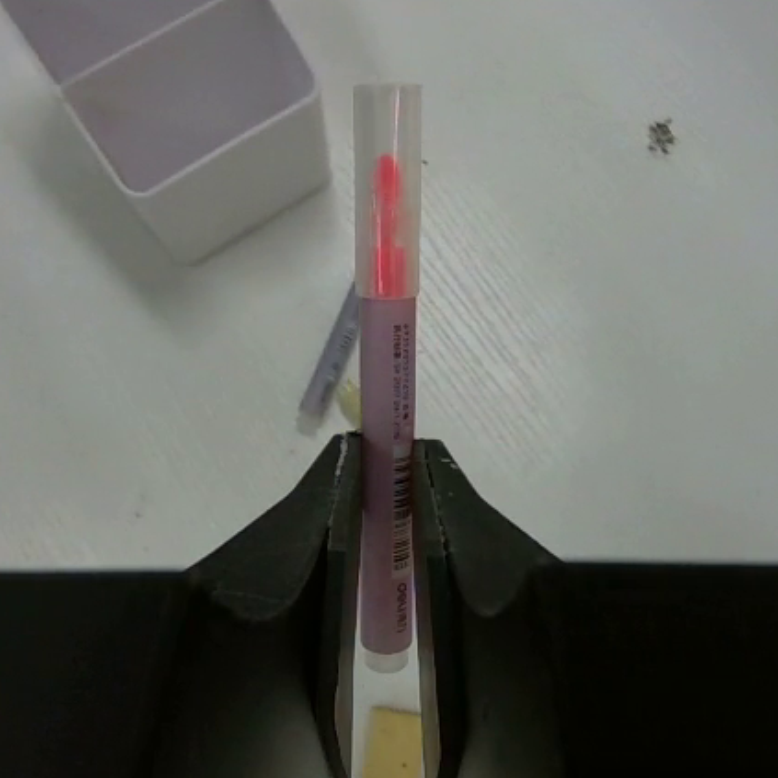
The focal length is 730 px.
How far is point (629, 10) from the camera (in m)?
0.39
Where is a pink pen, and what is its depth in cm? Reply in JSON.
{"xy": [385, 107], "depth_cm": 13.0}
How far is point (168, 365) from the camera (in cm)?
33.7
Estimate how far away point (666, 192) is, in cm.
35.8
